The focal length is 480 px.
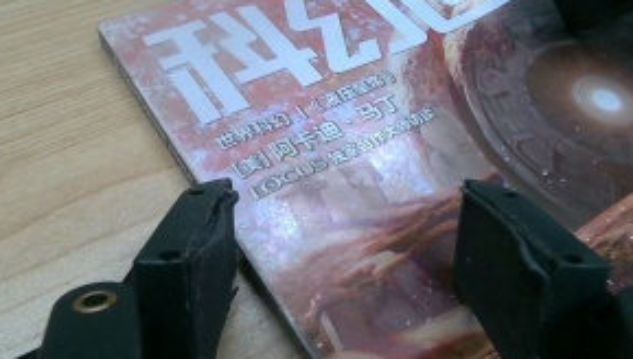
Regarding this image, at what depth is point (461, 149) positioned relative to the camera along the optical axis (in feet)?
0.391

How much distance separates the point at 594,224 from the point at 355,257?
0.053m

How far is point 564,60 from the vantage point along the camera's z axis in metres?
0.153

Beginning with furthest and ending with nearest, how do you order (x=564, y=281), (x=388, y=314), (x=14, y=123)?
(x=14, y=123)
(x=388, y=314)
(x=564, y=281)

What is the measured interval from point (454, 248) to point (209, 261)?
4.9 cm

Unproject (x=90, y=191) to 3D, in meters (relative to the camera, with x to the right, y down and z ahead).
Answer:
(-0.055, 0.003, 0.114)

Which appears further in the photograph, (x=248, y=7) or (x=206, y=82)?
(x=248, y=7)

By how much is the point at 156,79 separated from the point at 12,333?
75 mm

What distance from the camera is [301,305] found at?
0.102 m

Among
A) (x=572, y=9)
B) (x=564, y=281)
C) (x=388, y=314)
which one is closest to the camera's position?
(x=564, y=281)

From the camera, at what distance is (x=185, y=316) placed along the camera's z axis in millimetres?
69

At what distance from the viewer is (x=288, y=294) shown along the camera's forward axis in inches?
4.05

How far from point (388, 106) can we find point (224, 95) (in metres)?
0.047

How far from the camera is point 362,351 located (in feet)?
0.317

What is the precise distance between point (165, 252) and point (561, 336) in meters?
0.058

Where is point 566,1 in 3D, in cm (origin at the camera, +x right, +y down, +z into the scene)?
(8.0, -5.7, 15.6)

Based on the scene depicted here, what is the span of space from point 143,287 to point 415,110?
94mm

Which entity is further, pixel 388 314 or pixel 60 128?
pixel 60 128

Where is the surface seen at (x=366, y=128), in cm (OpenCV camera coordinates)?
(1.4, -1.4, 13.2)

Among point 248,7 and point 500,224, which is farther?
point 248,7

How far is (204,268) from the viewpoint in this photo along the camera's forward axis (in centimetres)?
7.5

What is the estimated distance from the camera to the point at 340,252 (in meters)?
0.110

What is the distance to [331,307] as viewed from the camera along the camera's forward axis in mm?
102
